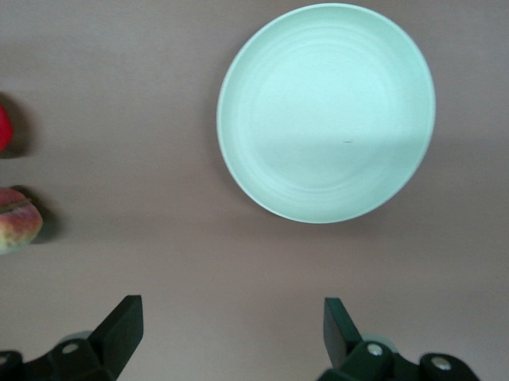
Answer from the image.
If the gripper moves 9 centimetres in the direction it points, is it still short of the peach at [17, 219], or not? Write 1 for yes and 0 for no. 1
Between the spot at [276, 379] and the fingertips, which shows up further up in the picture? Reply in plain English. In the picture, the fingertips appear further up.
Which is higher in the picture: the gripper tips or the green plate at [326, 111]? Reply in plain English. In the picture, the green plate at [326, 111] appears higher than the gripper tips.
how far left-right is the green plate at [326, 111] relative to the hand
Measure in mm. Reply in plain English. Compared with the fingertips, the green plate at [326, 111] sits off to the side by 90 millimetres to the right.
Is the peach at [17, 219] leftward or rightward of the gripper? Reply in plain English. For alignment with the peach at [17, 219], the direction of travel is left.
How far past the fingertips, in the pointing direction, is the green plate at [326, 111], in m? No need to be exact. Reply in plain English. Projected onto the approach axis, the distance from the fingertips to the green plate at [326, 111] comes to 0.19 metres.
